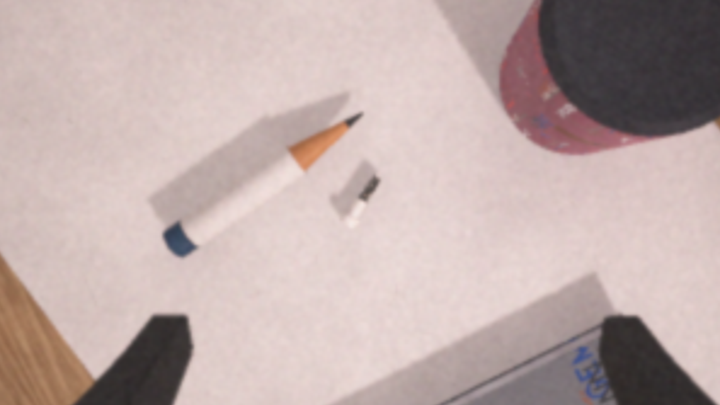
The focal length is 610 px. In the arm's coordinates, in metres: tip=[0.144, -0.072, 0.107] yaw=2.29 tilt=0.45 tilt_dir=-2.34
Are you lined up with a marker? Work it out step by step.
Marker: at (250, 190)
Going straight down, the gripper lands at: (413, 236)
Gap right in the image ≈ -0.078 m
Gap up in the image ≈ 0.023 m
Image right, in the arm's axes = (cos(yaw), sin(yaw)) = (cos(2.29), sin(2.29)) = (-0.659, 0.752)
Image up, in the arm's axes = (-sin(yaw), cos(yaw)) = (-0.752, -0.659)
Move = gap right × image right + gap up × image up = -0.078 × (-0.659, 0.752) + 0.023 × (-0.752, -0.659) = (0.034, -0.074) m
Target = tip + move = (0.144, -0.072) + (0.034, -0.074) = (0.178, -0.146) m
Length of the move = √(0.034² + (-0.074)²) = 0.081 m
Lined up (within 0.02 m)? 0.081 ≥ 0.02, so no
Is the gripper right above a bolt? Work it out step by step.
Bolt: at (360, 202)
Going straight down, the gripper lands at: (413, 236)
Gap right in the image ≈ -0.026 m
Gap up in the image ≈ 0.017 m
Image right, in the arm's axes = (cos(yaw), sin(yaw)) = (cos(2.29), sin(2.29)) = (-0.659, 0.752)
Image up, in the arm's axes = (-sin(yaw), cos(yaw)) = (-0.752, -0.659)
Move = gap right × image right + gap up × image up = -0.026 × (-0.659, 0.752) + 0.017 × (-0.752, -0.659) = (0.004, -0.031) m
Target = tip + move = (0.144, -0.072) + (0.004, -0.031) = (0.148, -0.103) m
Length of the move = √(0.004² + (-0.031)²) = 0.031 m
Lined up (within 0.02 m)? 0.031 ≥ 0.02, so no
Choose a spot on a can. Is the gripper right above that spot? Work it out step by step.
Can: at (638, 35)
Going straight down, the gripper lands at: (413, 236)
Gap right in the image ≈ 0.073 m
Gap up in the image ≈ 0.071 m
Image right, in the arm's axes = (cos(yaw), sin(yaw)) = (cos(2.29), sin(2.29)) = (-0.659, 0.752)
Image up, in the arm's axes = (-sin(yaw), cos(yaw)) = (-0.752, -0.659)
Move = gap right × image right + gap up × image up = 0.073 × (-0.659, 0.752) + 0.071 × (-0.752, -0.659) = (-0.101, 0.008) m
Target = tip + move = (0.144, -0.072) + (-0.101, 0.008) = (0.043, -0.064) m
Length of the move = √((-0.101)² + 0.008²) = 0.101 m
Lined up (within 0.02 m)? 0.101 ≥ 0.02, so no
